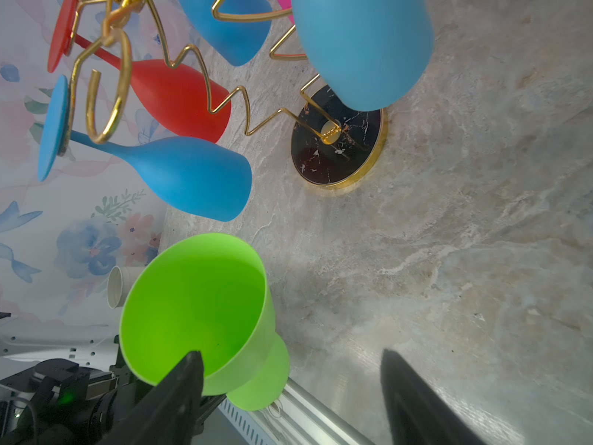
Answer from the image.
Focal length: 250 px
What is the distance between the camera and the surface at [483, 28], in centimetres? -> The depth at the surface at [483, 28] is 29.1 centimeters.
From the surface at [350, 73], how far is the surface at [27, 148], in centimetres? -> The distance of the surface at [350, 73] from the surface at [27, 148] is about 68.6 centimeters.
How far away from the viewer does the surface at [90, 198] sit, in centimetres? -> The distance between the camera and the surface at [90, 198] comes out to 60.7 centimeters.
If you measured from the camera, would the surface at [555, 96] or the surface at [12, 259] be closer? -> The nearer to the camera, of the surface at [555, 96] and the surface at [12, 259], is the surface at [555, 96].
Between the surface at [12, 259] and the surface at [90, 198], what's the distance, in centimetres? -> The 3D distance between the surface at [12, 259] and the surface at [90, 198] comes to 18.6 centimeters.
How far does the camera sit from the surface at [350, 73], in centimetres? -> From where the picture was taken, the surface at [350, 73] is about 17.5 centimeters away.
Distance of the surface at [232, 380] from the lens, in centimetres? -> Measured from the camera, the surface at [232, 380] is 14.0 centimeters away.
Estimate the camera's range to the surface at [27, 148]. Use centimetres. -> Relative to the camera, the surface at [27, 148] sits at a depth of 50.5 centimeters.
